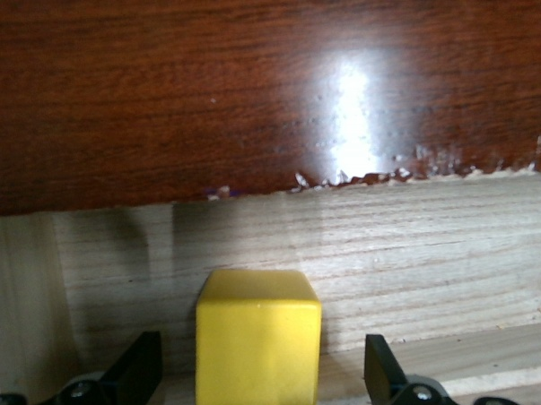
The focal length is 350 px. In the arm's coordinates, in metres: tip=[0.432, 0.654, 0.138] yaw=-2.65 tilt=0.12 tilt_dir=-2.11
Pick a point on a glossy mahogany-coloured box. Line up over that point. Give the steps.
Glossy mahogany-coloured box: at (270, 90)
Spot straight below the gripper: (266, 342)
Gap right in the image: about -0.001 m
Gap up in the image: about 0.096 m
Image right, in the arm's axes = (cos(yaw), sin(yaw)) = (cos(-2.65), sin(-2.65)) = (-0.882, -0.472)
Image up, in the arm's axes = (-sin(yaw), cos(yaw)) = (0.472, -0.882)
Move = gap right * image right + gap up * image up = -0.001 * (-0.882, -0.472) + 0.096 * (0.472, -0.882) = (0.046, -0.084) m
Goal = tip + move = (0.432, 0.654) + (0.046, -0.084) = (0.478, 0.570) m
Length of the move = sqrt(0.046^2 + (-0.084)^2) = 0.096 m
Lined up before moving (within 0.02 m)? 0.096 >= 0.02, so no
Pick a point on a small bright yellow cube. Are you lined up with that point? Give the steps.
Small bright yellow cube: at (257, 344)
Spot straight below the gripper: (266, 342)
Gap right in the image: about -0.005 m
Gap up in the image: about 0.010 m
Image right, in the arm's axes = (cos(yaw), sin(yaw)) = (cos(-2.65), sin(-2.65)) = (-0.882, -0.472)
Image up, in the arm's axes = (-sin(yaw), cos(yaw)) = (0.472, -0.882)
Move = gap right * image right + gap up * image up = -0.005 * (-0.882, -0.472) + 0.010 * (0.472, -0.882) = (0.009, -0.006) m
Goal = tip + move = (0.432, 0.654) + (0.009, -0.006) = (0.441, 0.648) m
Length of the move = sqrt(0.009^2 + (-0.006)^2) = 0.011 m
Lined up (within 0.02 m)? 0.011 < 0.02, so yes
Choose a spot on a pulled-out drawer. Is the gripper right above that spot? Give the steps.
Pulled-out drawer: at (431, 270)
Spot straight below the gripper: (266, 342)
Gap right in the image: about 0.092 m
Gap up in the image: about 0.026 m
Image right, in the arm's axes = (cos(yaw), sin(yaw)) = (cos(-2.65), sin(-2.65)) = (-0.882, -0.472)
Image up, in the arm's axes = (-sin(yaw), cos(yaw)) = (0.472, -0.882)
Move = gap right * image right + gap up * image up = 0.092 * (-0.882, -0.472) + 0.026 * (0.472, -0.882) = (-0.069, -0.066) m
Goal = tip + move = (0.432, 0.654) + (-0.069, -0.066) = (0.363, 0.588) m
Length of the move = sqrt((-0.069)^2 + (-0.066)^2) = 0.095 m
Lined up (within 0.02 m)? 0.095 >= 0.02, so no
